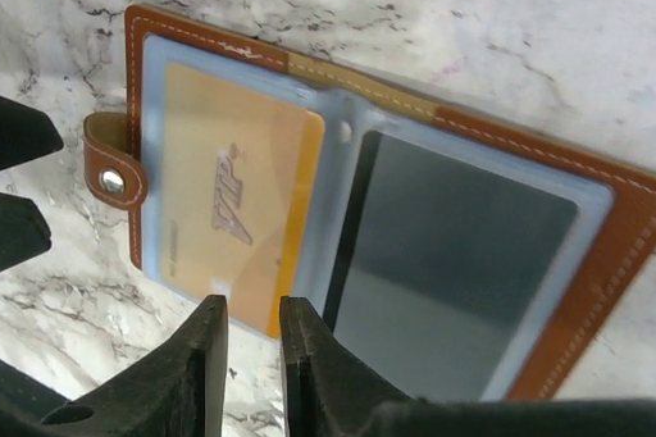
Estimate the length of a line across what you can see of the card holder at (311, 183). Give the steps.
Actual size ≈ 16.8 cm
Opposite edges: (84, 127), (609, 311)
Size in pixels = √((609 − 84)² + (311 − 127)²) = 556 px
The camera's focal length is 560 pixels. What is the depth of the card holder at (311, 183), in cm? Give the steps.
Distance from the camera = focal length × actual size / size in pixels = 560 × 16.8 / 556 = 16.9 cm
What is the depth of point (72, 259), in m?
0.267
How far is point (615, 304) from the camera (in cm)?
13.5
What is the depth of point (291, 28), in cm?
15.2
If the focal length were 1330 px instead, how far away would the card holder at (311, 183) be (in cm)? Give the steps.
Distance from the camera = focal length × actual size / size in pixels = 1330 × 16.8 / 556 = 40.2 cm
